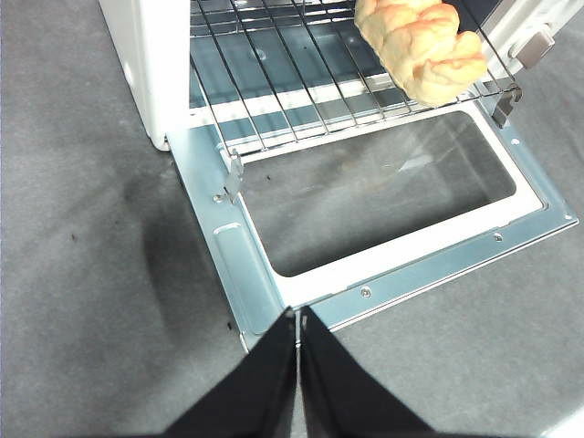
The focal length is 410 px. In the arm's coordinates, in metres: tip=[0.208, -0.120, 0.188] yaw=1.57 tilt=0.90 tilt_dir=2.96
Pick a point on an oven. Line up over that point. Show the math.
Oven: at (343, 196)
Going straight down, the gripper lands at: (245, 394)
Gap right in the picture: about 0.071 m
Gap up in the picture: about 0.152 m
Picture right, in the arm's axes = (cos(yaw), sin(yaw)) = (cos(1.57), sin(1.57)) = (0.001, 1.000)
Picture up, in the arm's axes = (-sin(yaw), cos(yaw)) = (-1.000, 0.001)
Move = gap right * picture right + gap up * picture up = 0.071 * (0.001, 1.000) + 0.152 * (-1.000, 0.001) = (-0.152, 0.071) m
Target = tip + move = (0.208, -0.120) + (-0.152, 0.071) = (0.056, -0.049) m
Length of the move = sqrt((-0.152)^2 + 0.071^2) = 0.168 m
Lined up before moving (within 0.02 m)? 0.168 >= 0.02, so no
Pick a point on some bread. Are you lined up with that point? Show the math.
Bread: at (431, 61)
Going straight down, the gripper lands at: (245, 394)
Gap right in the picture: about 0.100 m
Gap up in the picture: about 0.194 m
Picture right, in the arm's axes = (cos(yaw), sin(yaw)) = (cos(1.57), sin(1.57)) = (0.001, 1.000)
Picture up, in the arm's axes = (-sin(yaw), cos(yaw)) = (-1.000, 0.001)
Move = gap right * picture right + gap up * picture up = 0.100 * (0.001, 1.000) + 0.194 * (-1.000, 0.001) = (-0.194, 0.100) m
Target = tip + move = (0.208, -0.120) + (-0.194, 0.100) = (0.014, -0.020) m
Length of the move = sqrt((-0.194)^2 + 0.100^2) = 0.218 m
Lined up (within 0.02 m)? 0.218 >= 0.02, so no
